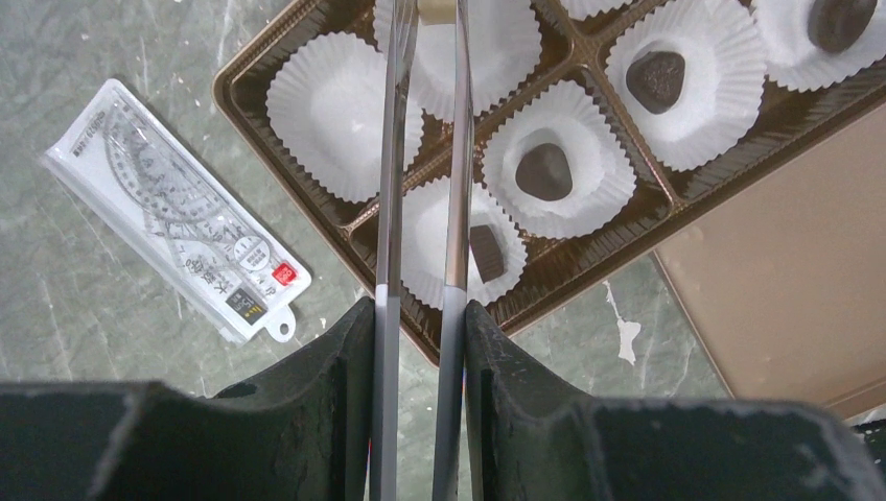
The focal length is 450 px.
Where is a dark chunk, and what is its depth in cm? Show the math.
Position in the image: (656, 72)
Edge pixels: (637, 99), (680, 56)
Size in the image = √((680 − 637)² + (99 − 56)²) = 61 px
Actual size ≈ 3.2 cm
Distance = focal length × actual size / size in the image = 450 × 3.2 / 61 = 23.6 cm
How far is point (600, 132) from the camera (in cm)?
24.8
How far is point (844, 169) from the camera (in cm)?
26.9
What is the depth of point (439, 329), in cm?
27.8
